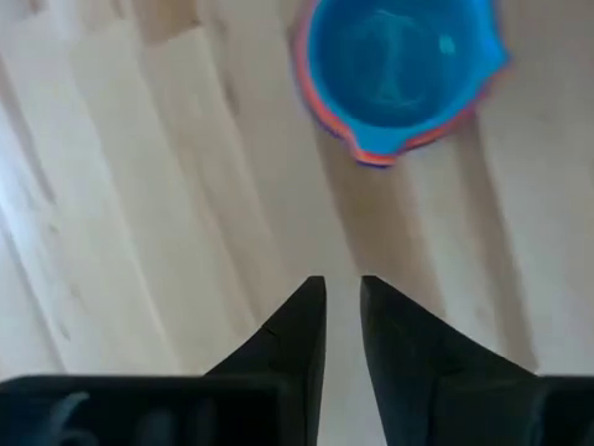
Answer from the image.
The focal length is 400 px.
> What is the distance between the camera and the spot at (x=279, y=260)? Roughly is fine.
about 25 centimeters
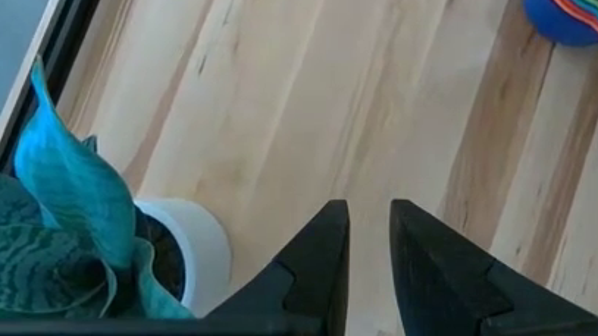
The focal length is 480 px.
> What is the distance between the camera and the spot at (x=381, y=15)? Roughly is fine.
about 37 centimeters
